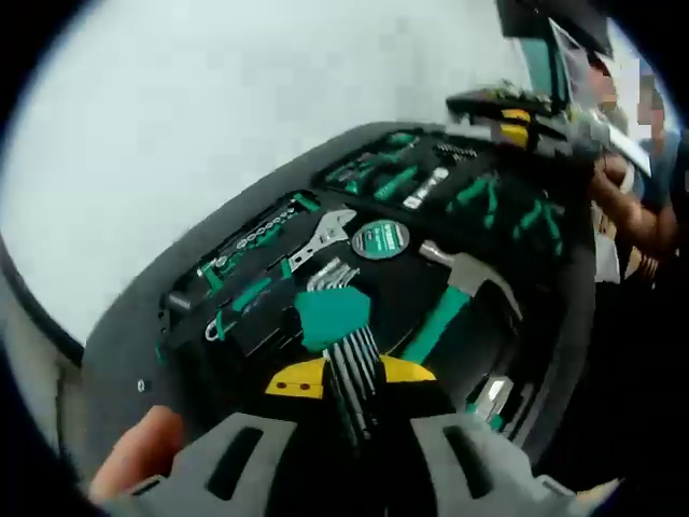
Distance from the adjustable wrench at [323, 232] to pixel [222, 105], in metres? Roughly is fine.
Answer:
Straight line: 0.45 m.
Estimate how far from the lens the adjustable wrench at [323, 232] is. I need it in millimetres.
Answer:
Depth: 248 mm.
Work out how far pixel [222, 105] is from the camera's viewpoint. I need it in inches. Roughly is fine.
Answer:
I'd say 15 in.
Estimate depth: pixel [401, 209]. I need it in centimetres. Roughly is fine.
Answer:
Pixel [401, 209] sits about 25 cm away.
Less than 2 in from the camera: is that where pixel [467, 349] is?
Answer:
no
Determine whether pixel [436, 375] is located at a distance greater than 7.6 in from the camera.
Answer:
no
